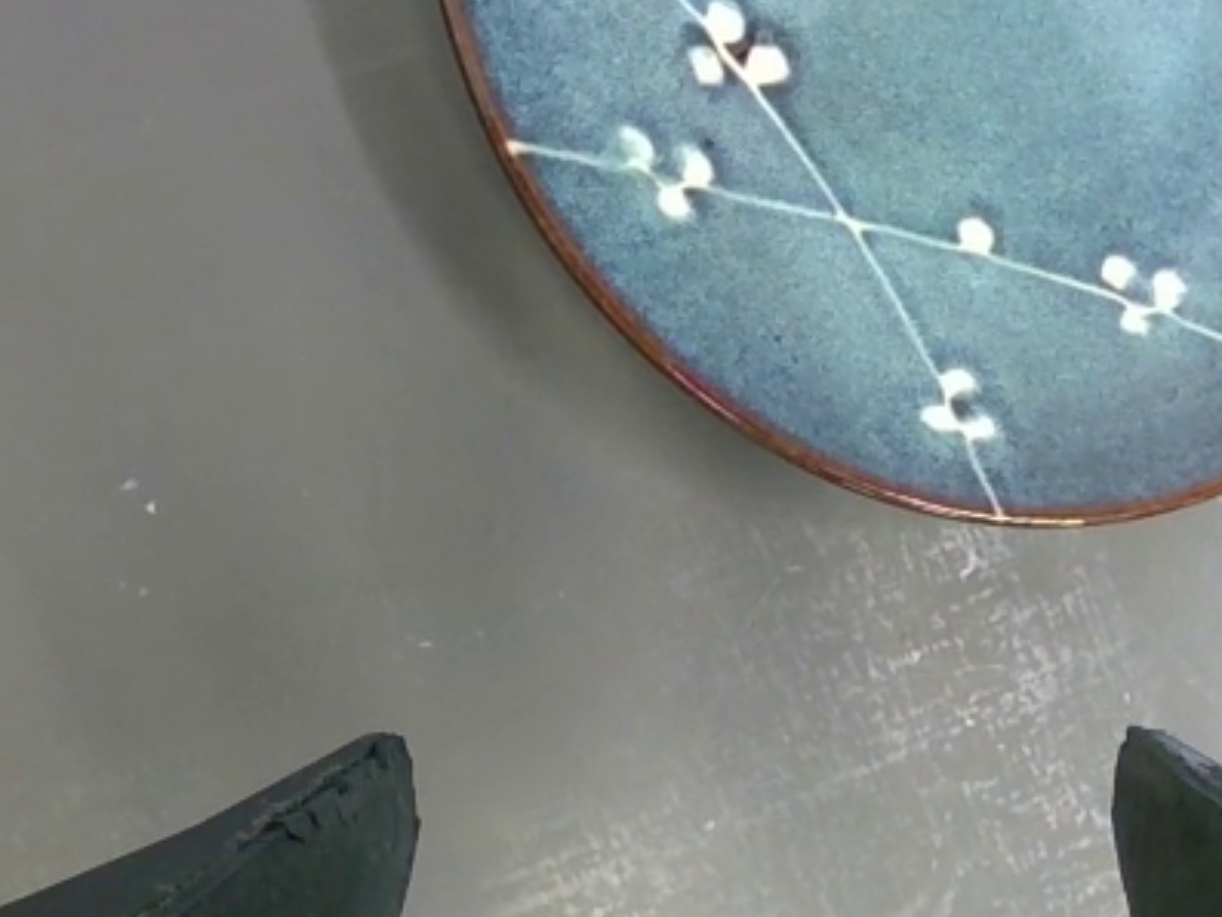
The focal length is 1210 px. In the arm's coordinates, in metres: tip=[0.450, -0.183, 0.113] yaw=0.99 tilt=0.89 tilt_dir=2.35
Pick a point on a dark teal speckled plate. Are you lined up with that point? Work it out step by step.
Dark teal speckled plate: at (1032, 192)
Where the gripper would land if it went straight down: (649, 703)
Offset right in the image ≈ 0.069 m
Offset up in the image ≈ 0.097 m
Image right, in the arm's axes = (cos(yaw), sin(yaw)) = (cos(0.99), sin(0.99)) = (0.549, 0.836)
Image up, in the arm's axes = (-sin(yaw), cos(yaw)) = (-0.836, 0.549)
Move = offset right * image right + offset up * image up = 0.069 * (0.549, 0.836) + 0.097 * (-0.836, 0.549) = (-0.043, 0.111) m
New position = tip + move = (0.450, -0.183) + (-0.043, 0.111) = (0.407, -0.072) m
Distance to move = sqrt((-0.043)^2 + 0.111^2) = 0.119 m
Lined up (within 0.02 m)? 0.119 >= 0.02, so no
